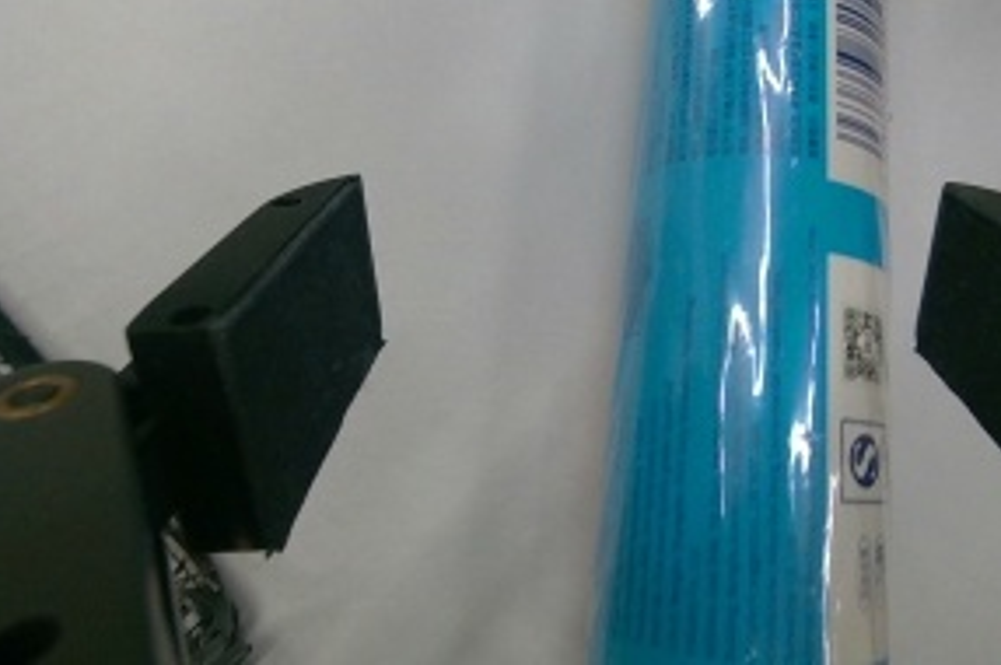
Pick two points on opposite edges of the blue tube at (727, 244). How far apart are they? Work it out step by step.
Actual size ≈ 5.2 cm
Endpoints: (635, 244), (887, 244)
Size in pixels = 887 − 635 = 252 px
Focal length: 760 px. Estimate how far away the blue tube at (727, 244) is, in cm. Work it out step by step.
Depth = focal length × actual size ÷ size in pixels = 760 × 5.2 ÷ 252 = 15.7 cm
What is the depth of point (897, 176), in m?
0.21
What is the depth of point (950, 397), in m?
0.20
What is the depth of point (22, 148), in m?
0.21
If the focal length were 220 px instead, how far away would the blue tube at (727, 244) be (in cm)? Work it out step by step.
Depth = focal length × actual size ÷ size in pixels = 220 × 5.2 ÷ 252 = 4.5 cm
